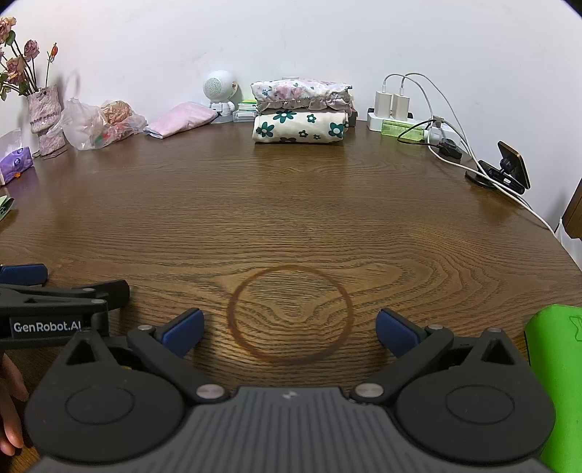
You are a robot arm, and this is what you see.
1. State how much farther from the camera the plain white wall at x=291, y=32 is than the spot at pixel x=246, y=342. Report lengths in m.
0.344 m
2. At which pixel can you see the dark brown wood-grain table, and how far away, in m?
x=291, y=203, 0.265 m
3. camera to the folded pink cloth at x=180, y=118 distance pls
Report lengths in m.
0.529 m
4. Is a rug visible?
no
